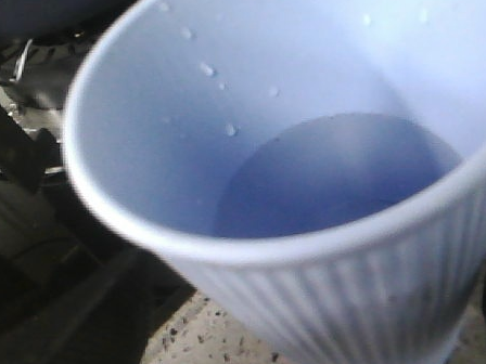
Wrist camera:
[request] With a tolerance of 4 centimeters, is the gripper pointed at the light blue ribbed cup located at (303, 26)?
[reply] No
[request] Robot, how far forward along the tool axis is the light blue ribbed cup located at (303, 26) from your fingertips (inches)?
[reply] Approx. 1.2 inches
